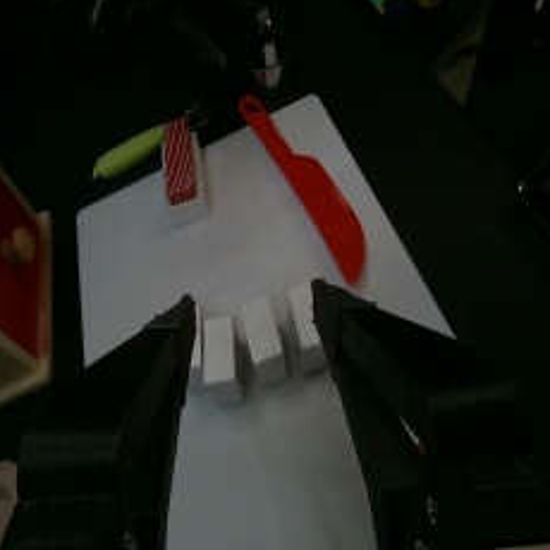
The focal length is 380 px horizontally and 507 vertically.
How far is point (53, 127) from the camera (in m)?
0.461
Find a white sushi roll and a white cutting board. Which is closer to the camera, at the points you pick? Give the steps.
White sushi roll: at (259, 352), depth ≈ 25.0 cm
White cutting board: at (168, 261), depth ≈ 34.2 cm
Comparison: 25.0 < 34.2
Answer: white sushi roll
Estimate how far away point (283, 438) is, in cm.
25.9
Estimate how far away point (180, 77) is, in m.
0.459
